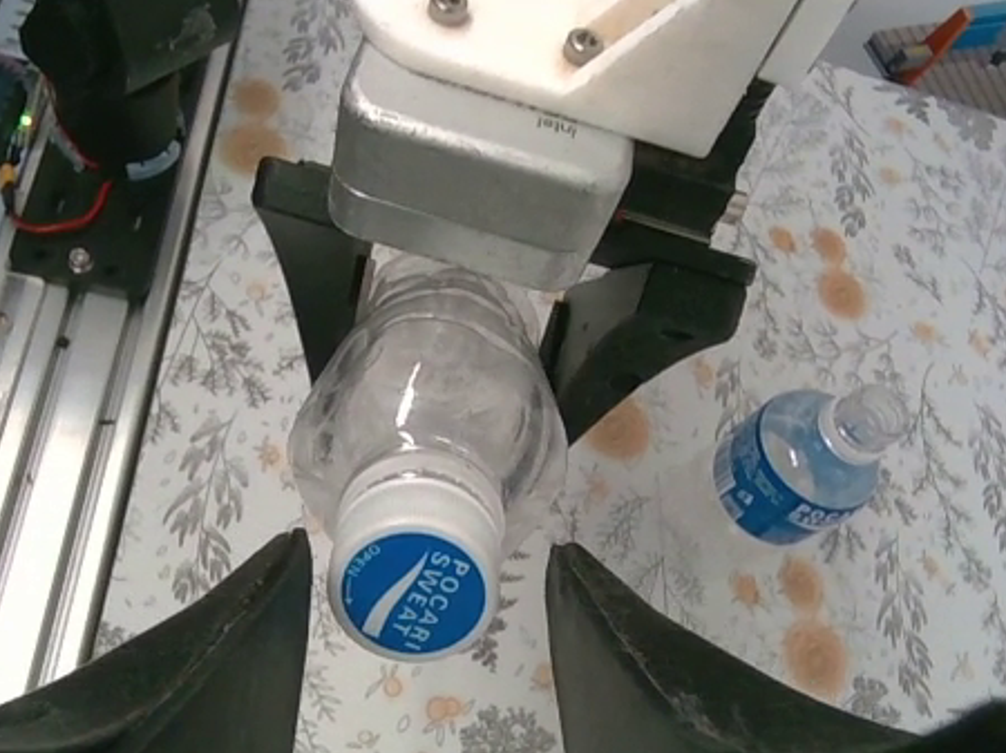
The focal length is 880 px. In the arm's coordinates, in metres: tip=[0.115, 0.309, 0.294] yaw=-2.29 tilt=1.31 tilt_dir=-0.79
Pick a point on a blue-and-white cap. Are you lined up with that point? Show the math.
Blue-and-white cap: pixel (416, 586)
Where the gripper would land if it went straight down: (427, 560)
Gap right in the image ≈ -0.002 m
Gap up in the image ≈ -0.004 m
Image right, in the arm's axes = (cos(yaw), sin(yaw)) = (cos(-2.29), sin(-2.29)) = (-0.659, -0.752)
Image up, in the arm's axes = (-sin(yaw), cos(yaw)) = (0.752, -0.659)
Move = gap right · image right + gap up · image up = -0.002 · (-0.659, -0.752) + (-0.004) · (0.752, -0.659) = (-0.002, 0.004) m
New position = tip + move = (0.115, 0.309) + (-0.002, 0.004) = (0.113, 0.313) m
Distance to move = √((-0.002)² + 0.004²) = 0.004 m
Lined up (within 0.02 m)? 0.004 < 0.02, so yes
